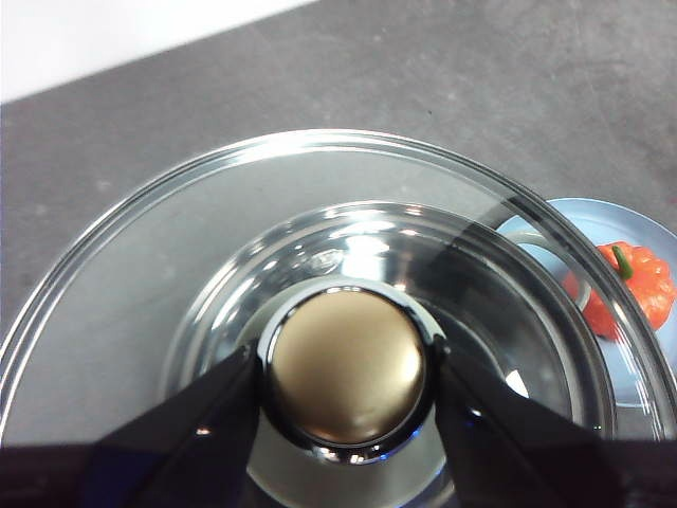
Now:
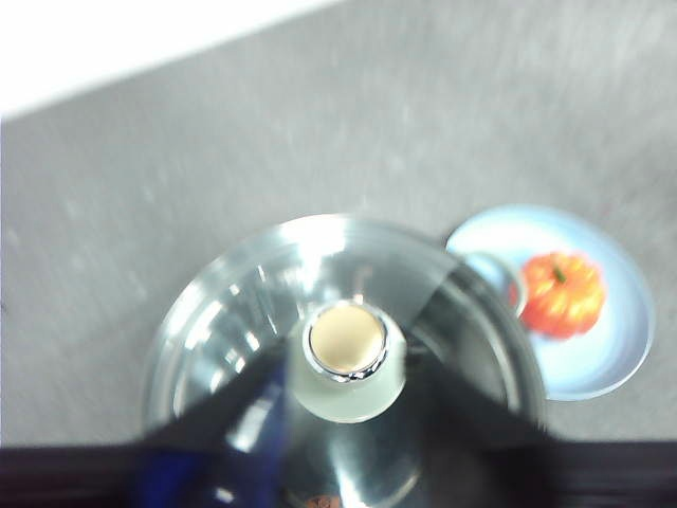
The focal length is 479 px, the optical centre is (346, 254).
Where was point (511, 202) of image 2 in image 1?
[565, 192]
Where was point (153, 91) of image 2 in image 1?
[188, 68]
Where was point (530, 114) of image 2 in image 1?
[587, 99]
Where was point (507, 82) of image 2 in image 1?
[561, 65]
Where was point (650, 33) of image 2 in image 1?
out of view
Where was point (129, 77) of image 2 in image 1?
[164, 53]
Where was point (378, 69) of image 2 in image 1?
[422, 49]
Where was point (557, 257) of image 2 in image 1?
[623, 250]
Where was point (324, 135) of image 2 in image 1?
[363, 116]
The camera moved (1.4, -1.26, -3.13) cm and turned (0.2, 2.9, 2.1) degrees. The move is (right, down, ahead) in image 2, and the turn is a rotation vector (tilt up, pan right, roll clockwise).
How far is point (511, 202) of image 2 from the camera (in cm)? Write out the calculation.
In image 1: (565, 192)
Lens distortion: small
With the camera's turn undone = (565, 192) rotated by (-0.2, -2.9, -2.1) degrees = (534, 188)
Shift in x = 534 − 511 = 23 px
Pixels from centre = 534 − 346 = 188 px
Depth = (focal length × move right − pixels from centre × move ahead) ÷ shift = (479 × 1.4 − 188 × (-3.13)) ÷ 23 = (670.6 − (-588.44)) ÷ 23 = 1259.04 ÷ 23 = 54.7 cm
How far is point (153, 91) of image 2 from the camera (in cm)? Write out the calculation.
In image 1: (188, 68)
Lens distortion: small
With the camera's turn undone = (188, 68) rotated by (-0.2, -2.9, -2.1) degrees = (154, 73)
Shift in y = 73 − 91 = -18 px
Pixels from centre = 73 − 254 = -181 px
Depth = (focal length × move down − pixels from centre × move ahead) ÷ shift = (479 × (-1.26) − (-181) × (-3.13)) ÷ (-18) = (-603.54 − 566.53) ÷ (-18) = -1170.07 ÷ (-18) = 65.0 cm
